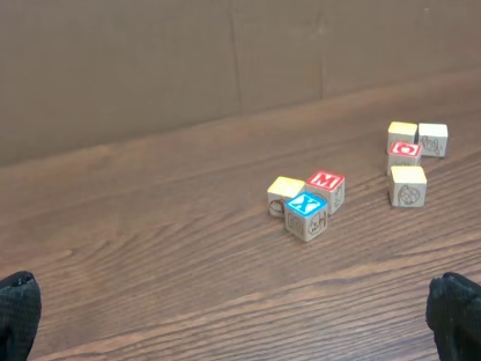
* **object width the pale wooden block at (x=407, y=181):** 3cm
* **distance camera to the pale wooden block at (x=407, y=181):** 36cm
